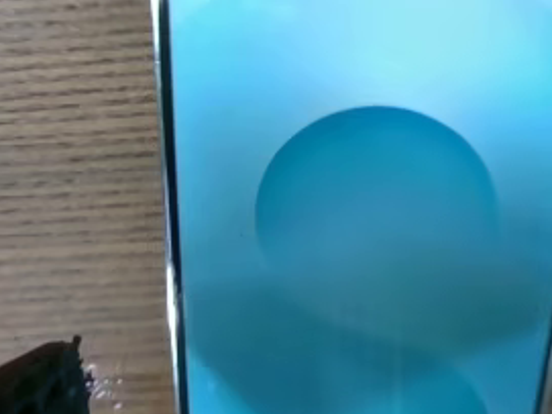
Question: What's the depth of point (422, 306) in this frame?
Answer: 12.0 cm from the camera.

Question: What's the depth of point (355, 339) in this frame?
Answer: 12.4 cm from the camera.

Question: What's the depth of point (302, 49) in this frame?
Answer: 10.2 cm from the camera.

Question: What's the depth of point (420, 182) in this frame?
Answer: 11.0 cm from the camera.

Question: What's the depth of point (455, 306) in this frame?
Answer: 12.0 cm from the camera.

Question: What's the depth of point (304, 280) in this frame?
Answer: 12.0 cm from the camera.

